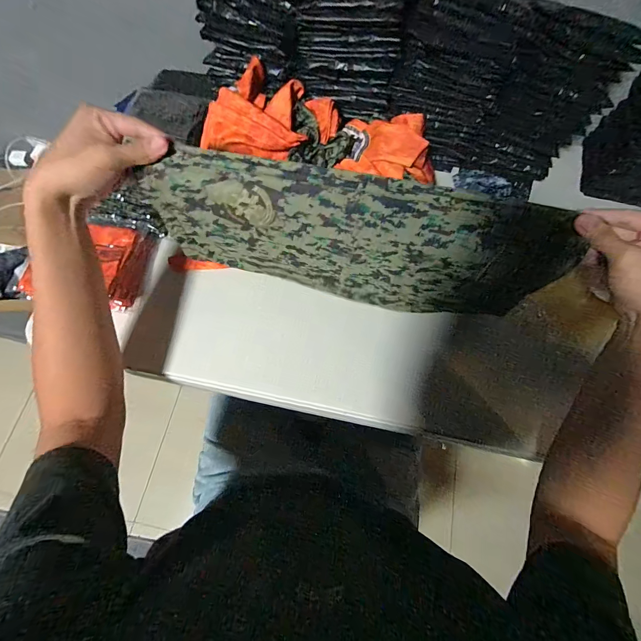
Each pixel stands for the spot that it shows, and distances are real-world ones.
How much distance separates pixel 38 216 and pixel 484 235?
1.479 feet

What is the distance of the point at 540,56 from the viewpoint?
1.385 feet

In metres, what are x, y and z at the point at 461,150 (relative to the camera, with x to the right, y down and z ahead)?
(0.238, -0.287, 0.545)

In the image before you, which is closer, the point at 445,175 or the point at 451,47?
the point at 451,47

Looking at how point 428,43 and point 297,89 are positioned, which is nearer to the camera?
point 428,43

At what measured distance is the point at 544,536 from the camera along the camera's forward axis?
0.370m

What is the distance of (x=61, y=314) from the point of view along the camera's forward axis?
1.130ft

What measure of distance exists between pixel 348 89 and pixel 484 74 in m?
0.191

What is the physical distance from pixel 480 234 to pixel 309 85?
1.193ft

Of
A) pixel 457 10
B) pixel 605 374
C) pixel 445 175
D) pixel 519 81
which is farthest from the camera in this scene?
pixel 445 175

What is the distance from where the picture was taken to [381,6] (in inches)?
15.97

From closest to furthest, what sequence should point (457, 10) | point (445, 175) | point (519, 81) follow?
1. point (457, 10)
2. point (519, 81)
3. point (445, 175)

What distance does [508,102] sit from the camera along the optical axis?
1.541ft

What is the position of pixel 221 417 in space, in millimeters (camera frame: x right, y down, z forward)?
(-193, 189, 627)

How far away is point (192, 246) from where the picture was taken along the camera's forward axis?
449 mm

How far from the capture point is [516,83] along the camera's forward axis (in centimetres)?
44.9

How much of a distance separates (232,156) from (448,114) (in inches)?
14.25

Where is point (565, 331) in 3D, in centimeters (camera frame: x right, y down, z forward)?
(35.9, 1.6, 47.6)

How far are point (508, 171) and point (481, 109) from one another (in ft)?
0.435

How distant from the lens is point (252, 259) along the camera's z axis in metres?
0.450

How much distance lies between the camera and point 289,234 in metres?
0.390

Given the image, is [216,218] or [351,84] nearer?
[216,218]

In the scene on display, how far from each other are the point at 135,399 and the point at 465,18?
0.805m
